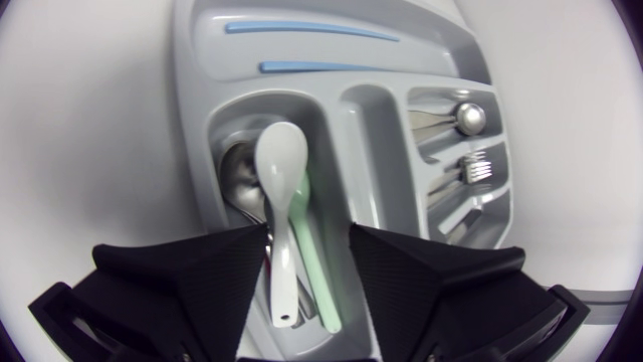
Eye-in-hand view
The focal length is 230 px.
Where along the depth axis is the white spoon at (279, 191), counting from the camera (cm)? Roughly 11.2 cm.
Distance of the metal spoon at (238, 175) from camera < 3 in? no
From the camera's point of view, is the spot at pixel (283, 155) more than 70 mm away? yes
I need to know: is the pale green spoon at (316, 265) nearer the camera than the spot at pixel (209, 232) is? no
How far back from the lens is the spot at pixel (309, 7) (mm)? I'd estimate 140 mm.
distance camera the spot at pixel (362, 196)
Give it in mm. 151 mm, roughly.
